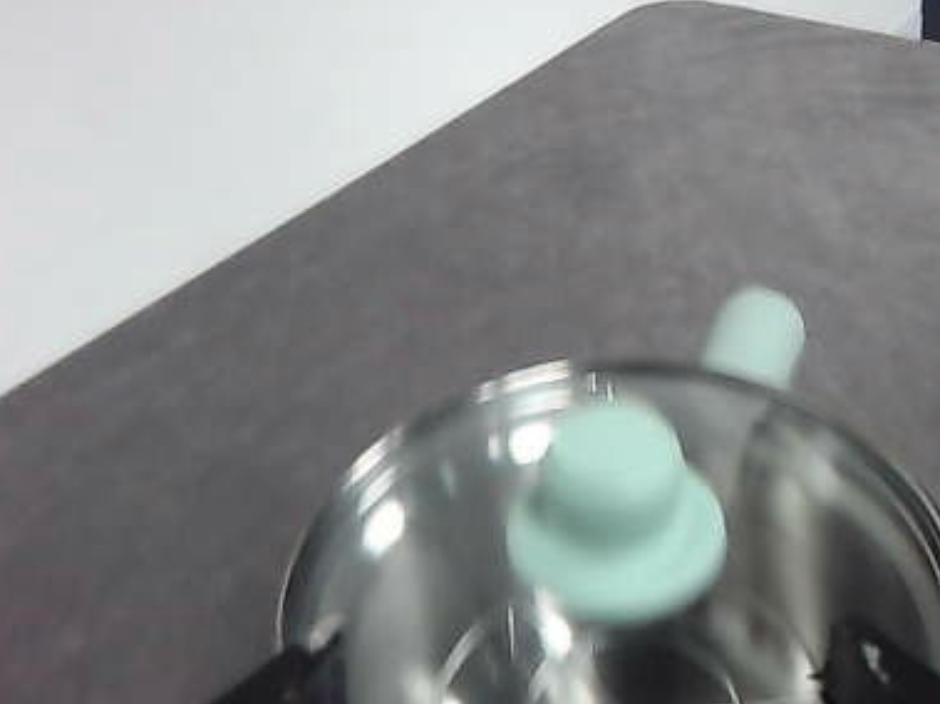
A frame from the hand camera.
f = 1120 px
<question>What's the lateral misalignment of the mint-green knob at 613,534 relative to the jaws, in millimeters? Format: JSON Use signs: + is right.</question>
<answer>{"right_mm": 5}</answer>
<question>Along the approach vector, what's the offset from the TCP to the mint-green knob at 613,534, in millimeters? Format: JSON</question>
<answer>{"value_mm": 109}</answer>
